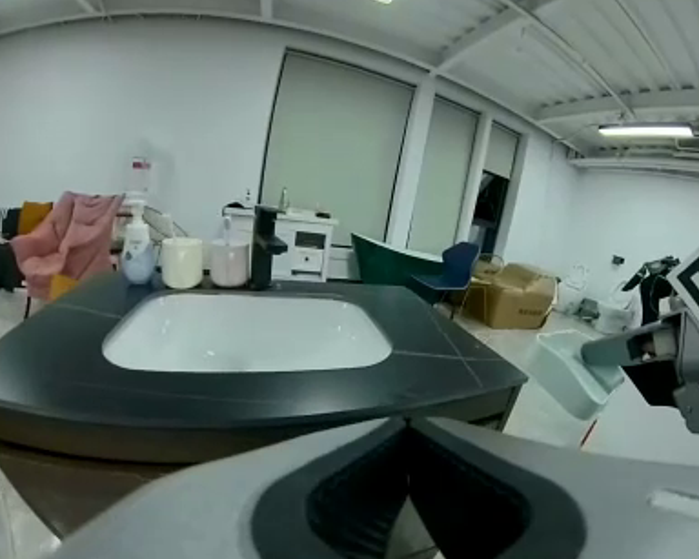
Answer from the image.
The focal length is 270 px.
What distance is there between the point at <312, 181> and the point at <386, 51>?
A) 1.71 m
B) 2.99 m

A) 1.71 m

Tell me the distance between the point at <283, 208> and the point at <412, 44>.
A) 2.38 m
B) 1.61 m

A) 2.38 m

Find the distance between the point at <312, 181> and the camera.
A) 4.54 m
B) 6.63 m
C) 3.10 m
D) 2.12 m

C) 3.10 m

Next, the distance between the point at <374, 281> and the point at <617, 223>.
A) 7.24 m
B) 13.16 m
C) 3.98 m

C) 3.98 m

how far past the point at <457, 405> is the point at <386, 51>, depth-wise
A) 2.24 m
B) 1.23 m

A) 2.24 m

